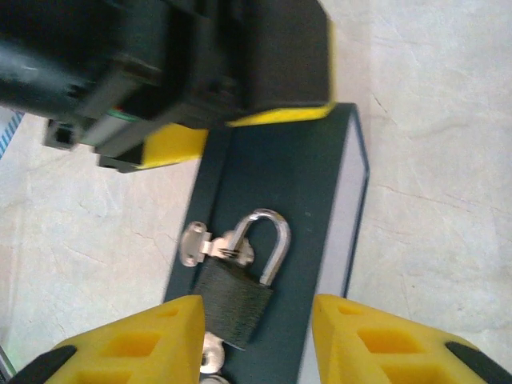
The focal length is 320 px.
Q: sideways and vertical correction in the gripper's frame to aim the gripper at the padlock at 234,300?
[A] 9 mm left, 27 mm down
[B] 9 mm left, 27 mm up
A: A
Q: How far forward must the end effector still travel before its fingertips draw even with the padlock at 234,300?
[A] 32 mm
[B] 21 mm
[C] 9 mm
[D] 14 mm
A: A
